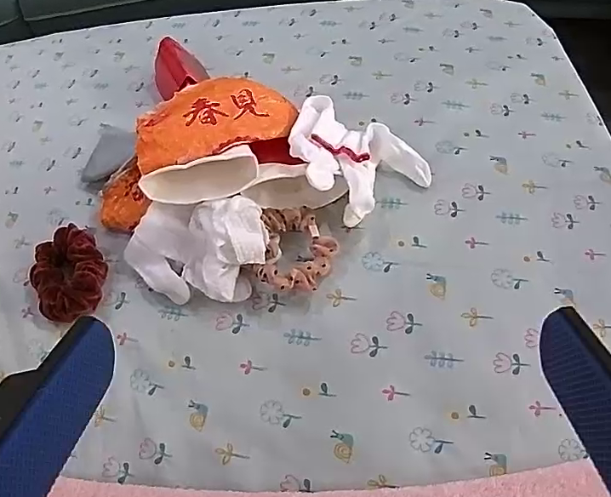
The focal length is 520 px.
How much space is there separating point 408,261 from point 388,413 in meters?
0.117

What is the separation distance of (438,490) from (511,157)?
0.286 metres

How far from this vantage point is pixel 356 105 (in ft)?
1.596

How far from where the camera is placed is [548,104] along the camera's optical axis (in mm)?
459

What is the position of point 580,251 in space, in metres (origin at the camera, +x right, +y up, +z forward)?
(0.212, -0.009, 0.368)

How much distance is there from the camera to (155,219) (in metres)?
0.388

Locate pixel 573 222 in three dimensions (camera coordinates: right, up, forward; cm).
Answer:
(21.4, 1.5, 38.3)

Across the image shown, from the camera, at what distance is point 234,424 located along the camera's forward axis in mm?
331

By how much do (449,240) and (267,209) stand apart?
0.465ft

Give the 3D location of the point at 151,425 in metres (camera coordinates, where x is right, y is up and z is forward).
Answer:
(-0.104, -0.123, 0.334)

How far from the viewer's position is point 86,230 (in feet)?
1.424

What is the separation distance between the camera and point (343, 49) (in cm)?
53.8

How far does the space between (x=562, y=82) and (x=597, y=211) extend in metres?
0.168

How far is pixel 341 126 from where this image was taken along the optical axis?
1.408 feet

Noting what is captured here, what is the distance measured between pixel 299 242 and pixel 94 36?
44.5cm

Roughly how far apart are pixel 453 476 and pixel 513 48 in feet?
1.455

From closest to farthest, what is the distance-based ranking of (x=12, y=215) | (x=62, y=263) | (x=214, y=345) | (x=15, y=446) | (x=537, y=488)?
1. (x=15, y=446)
2. (x=537, y=488)
3. (x=214, y=345)
4. (x=62, y=263)
5. (x=12, y=215)

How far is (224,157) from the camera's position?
0.372 metres

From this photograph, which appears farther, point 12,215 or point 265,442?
point 12,215

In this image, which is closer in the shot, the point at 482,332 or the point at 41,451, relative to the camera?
the point at 41,451

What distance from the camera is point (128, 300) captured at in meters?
0.389

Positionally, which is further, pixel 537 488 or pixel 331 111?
pixel 331 111

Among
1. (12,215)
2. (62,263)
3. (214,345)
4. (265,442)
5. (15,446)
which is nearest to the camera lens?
(15,446)
